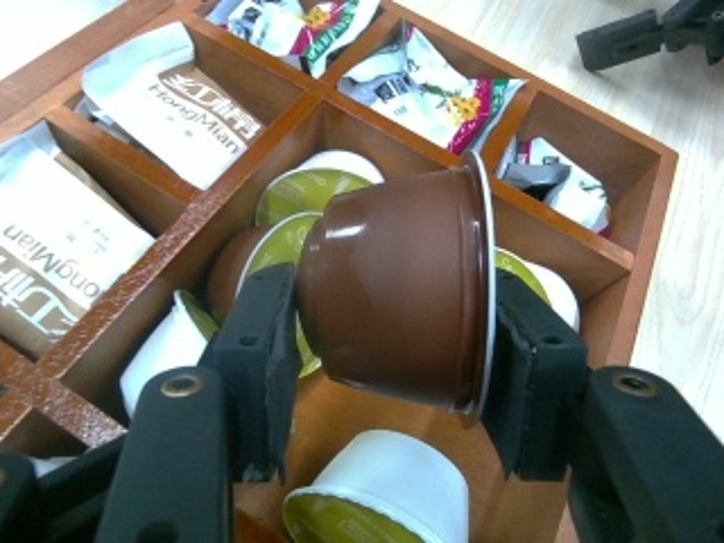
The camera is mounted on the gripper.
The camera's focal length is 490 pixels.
(1) Where in the image do you see a brown capsule, and how far from the camera (in mm)? Answer in JSON.
Solution: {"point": [397, 302], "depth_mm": 82}
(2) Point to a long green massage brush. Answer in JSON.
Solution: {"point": null}
(3) Say whether the spot at (x=383, y=462) is located less than 99 millimeters from the camera that shot this. Answer in JSON.
Solution: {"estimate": false}
(4) ok so the spot at (x=528, y=363) and the spot at (x=14, y=118), which one is further away from the camera in this shot
Answer in JSON.
Solution: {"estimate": "spot at (x=14, y=118)"}
